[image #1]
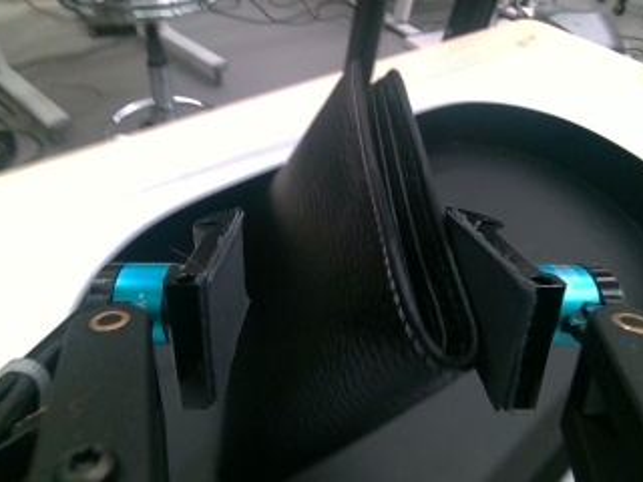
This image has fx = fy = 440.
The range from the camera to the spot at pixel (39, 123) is 123.9 cm.
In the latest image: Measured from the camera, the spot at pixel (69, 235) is 19.8 cm away.
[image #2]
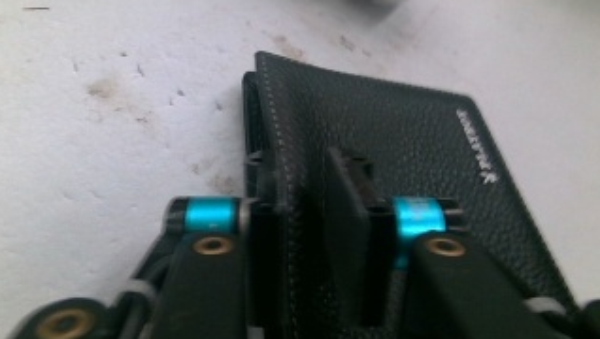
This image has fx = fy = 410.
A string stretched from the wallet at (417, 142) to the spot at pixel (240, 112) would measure 6.4 cm.
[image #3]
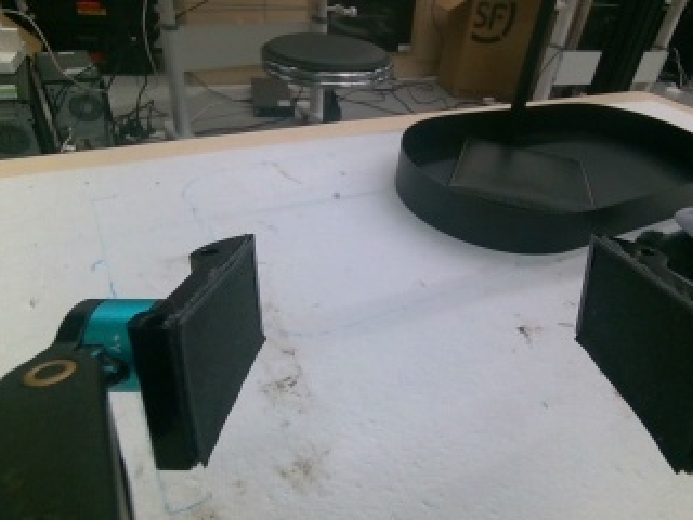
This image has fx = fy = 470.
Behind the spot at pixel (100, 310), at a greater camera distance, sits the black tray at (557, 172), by 26.4 cm.
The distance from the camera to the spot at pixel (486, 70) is 249.8 cm.
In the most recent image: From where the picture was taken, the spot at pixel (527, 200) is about 30.6 cm away.
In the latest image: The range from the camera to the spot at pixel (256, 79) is 231.3 cm.
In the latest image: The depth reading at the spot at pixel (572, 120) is 44.5 cm.
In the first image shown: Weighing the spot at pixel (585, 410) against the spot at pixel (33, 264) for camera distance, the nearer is the spot at pixel (585, 410).
